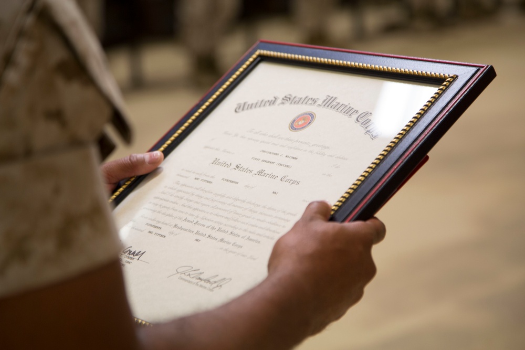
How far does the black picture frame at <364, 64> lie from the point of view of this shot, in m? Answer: about 0.777 m
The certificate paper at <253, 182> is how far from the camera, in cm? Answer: about 75.5 cm
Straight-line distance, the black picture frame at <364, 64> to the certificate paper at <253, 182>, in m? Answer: about 0.145 m
